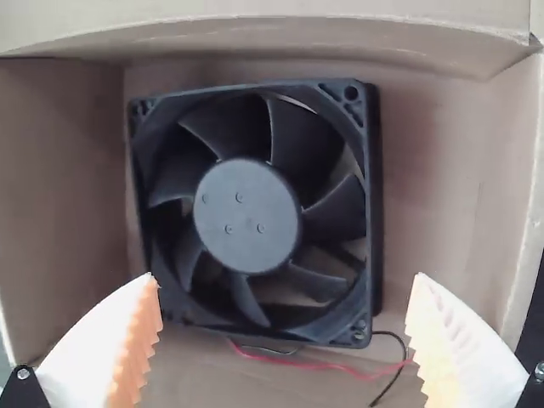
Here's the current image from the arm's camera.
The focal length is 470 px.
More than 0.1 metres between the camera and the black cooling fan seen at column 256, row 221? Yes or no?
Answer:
Yes
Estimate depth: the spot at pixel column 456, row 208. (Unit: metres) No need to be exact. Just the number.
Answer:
0.17
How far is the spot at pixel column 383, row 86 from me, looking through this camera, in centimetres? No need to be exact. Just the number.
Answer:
17
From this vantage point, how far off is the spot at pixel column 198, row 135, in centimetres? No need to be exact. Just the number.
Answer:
17
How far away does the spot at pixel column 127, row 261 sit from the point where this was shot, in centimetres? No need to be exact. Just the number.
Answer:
22
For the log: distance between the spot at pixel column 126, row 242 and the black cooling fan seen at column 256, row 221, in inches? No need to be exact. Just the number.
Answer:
3
